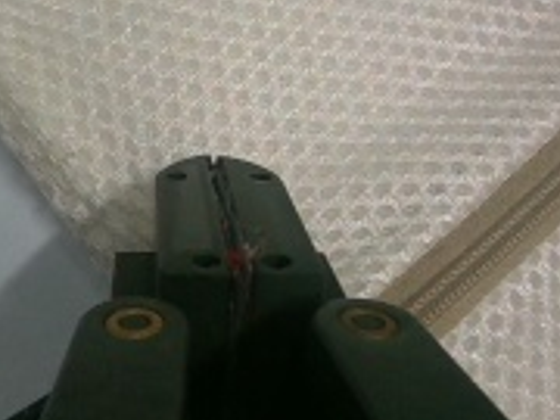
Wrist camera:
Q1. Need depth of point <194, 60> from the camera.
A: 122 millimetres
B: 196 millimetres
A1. A

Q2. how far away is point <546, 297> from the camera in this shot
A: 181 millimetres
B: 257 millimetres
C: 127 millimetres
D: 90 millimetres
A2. C

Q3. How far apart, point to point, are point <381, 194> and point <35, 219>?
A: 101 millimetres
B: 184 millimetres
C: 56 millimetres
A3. C

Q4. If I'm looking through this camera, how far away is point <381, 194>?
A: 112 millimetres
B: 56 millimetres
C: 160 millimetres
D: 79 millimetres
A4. A

